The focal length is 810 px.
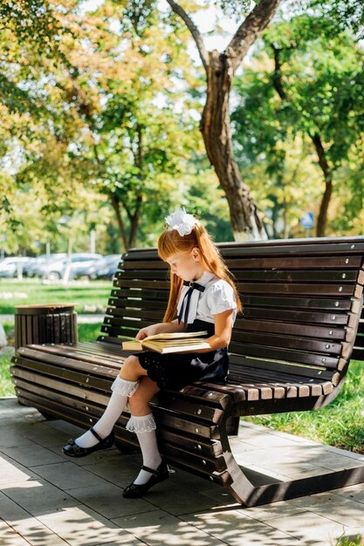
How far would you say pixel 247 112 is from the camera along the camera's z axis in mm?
18703

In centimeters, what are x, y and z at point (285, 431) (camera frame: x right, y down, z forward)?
(77, 118, 600)

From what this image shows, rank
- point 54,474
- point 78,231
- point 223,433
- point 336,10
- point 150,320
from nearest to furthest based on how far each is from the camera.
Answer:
point 223,433
point 54,474
point 150,320
point 336,10
point 78,231

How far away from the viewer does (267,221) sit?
26.5 meters

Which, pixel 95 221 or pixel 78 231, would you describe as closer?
pixel 95 221

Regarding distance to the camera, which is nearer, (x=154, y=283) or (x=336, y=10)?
(x=154, y=283)

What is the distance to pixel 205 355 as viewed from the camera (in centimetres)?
431

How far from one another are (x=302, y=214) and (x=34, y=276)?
1988 cm

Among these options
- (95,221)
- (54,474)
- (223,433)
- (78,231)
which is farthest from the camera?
(78,231)

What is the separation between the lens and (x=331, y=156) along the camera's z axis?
1852cm

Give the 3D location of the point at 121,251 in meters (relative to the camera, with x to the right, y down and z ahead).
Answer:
(-4.34, -1.54, 58.19)

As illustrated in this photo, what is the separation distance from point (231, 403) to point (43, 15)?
7.84m

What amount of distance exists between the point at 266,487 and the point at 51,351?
92.6 inches

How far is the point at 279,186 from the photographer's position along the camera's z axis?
3547cm

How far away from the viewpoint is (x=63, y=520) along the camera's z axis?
3.96 m

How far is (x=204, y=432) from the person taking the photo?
3910 mm

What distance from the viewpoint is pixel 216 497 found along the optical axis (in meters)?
4.34

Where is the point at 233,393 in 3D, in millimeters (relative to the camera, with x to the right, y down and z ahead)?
(249, 585, 3910)

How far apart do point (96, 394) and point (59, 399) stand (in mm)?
694

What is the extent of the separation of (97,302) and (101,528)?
17641 millimetres

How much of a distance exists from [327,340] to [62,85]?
1422 centimetres

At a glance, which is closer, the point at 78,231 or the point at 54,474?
the point at 54,474

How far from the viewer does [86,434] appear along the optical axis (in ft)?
14.9
